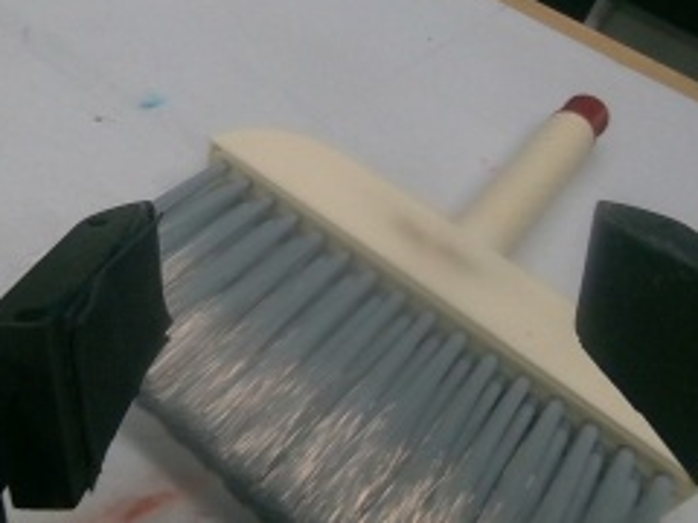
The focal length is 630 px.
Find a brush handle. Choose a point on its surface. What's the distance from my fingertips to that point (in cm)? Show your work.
Where the fingertips would meet: at (371, 260), depth ≈ 11.2 cm
Brush handle: at (513, 201), depth ≈ 22.2 cm
Ahead = object depth - fingertip depth = 22.2 - 11.2 = 11.0 cm
Right of the fingertips ≈ 5.9 cm
Down from the fingertips ≈ -1.4 cm
Total distance = √(ahead² + right² + down²) = √(11.0² + 5.9² + (-1.4)²) = 12.6 cm
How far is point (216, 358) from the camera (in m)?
0.150
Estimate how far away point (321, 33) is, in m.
0.315
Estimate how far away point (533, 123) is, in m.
0.305
